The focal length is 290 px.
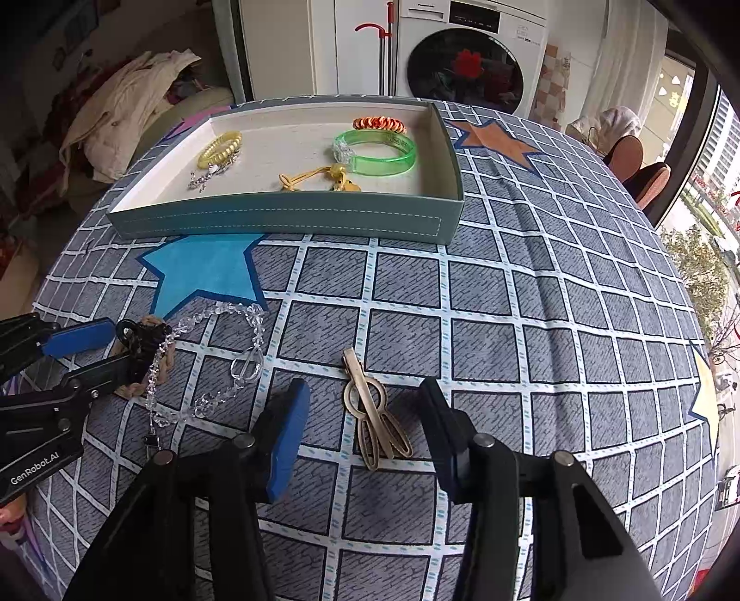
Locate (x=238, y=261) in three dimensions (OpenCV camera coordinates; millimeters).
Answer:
(-80, -35, 170)

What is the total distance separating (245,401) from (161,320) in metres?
0.074

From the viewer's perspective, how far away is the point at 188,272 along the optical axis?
0.167 metres

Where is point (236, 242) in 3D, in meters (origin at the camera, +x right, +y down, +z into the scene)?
(-0.087, -0.051, 0.179)

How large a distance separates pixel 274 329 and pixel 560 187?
1.005 ft

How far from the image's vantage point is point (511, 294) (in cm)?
15.4

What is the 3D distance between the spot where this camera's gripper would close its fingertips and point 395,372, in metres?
0.018

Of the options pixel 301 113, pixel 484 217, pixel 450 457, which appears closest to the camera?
pixel 450 457

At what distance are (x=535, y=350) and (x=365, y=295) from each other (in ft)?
0.329

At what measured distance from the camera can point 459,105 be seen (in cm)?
34.1

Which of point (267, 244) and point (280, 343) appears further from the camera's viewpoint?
point (267, 244)

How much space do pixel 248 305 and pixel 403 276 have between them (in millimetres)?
90

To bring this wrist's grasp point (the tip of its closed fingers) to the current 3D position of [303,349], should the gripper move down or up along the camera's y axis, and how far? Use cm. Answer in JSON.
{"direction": "up", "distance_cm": 2.0}

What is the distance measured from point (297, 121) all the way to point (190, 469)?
360mm

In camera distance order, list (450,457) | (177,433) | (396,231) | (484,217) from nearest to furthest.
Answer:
1. (450,457)
2. (177,433)
3. (396,231)
4. (484,217)

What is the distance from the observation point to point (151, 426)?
0.111 metres

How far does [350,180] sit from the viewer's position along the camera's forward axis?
0.684 feet

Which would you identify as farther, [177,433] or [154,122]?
[154,122]

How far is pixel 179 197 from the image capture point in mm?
214

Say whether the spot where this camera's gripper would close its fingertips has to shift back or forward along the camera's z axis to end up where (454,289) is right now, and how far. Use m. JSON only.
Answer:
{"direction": "forward", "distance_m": 0.028}

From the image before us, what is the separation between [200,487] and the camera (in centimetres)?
6.1

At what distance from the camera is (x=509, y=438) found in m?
0.113

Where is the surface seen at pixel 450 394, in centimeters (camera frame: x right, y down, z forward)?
(4.1, 3.7, 12.6)

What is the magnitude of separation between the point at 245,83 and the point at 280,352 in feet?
3.877

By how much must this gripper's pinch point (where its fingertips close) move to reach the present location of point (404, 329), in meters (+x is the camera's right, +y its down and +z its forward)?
(0.020, -0.029, 0.015)

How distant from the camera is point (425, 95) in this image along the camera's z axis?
0.918 metres

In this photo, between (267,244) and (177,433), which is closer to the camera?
(177,433)
